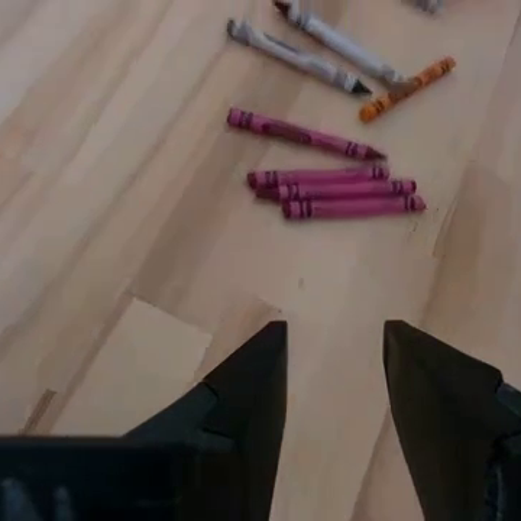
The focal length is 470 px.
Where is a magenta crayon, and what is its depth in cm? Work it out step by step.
Location: (271, 128)
Edge pixels: (228, 115), (382, 158)
Apparent size = sqrt((382 - 228)**2 + (158 - 115)**2) = 160 px
True size ~ 8.9 cm
Distance = focal length * true size / apparent size = 470 * 8.9 / 160 = 26.1 cm
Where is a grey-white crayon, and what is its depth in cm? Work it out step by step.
Location: (255, 38)
Edge pixels: (228, 25), (370, 93)
Apparent size = sqrt((370 - 228)**2 + (93 - 25)**2) = 157 px
True size ~ 9.2 cm
Distance = focal length * true size / apparent size = 470 * 9.2 / 157 = 27.5 cm
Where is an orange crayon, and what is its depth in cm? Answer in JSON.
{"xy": [382, 103], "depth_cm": 27.7}
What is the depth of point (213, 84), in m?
0.260
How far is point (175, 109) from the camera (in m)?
0.250
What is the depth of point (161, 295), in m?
0.221
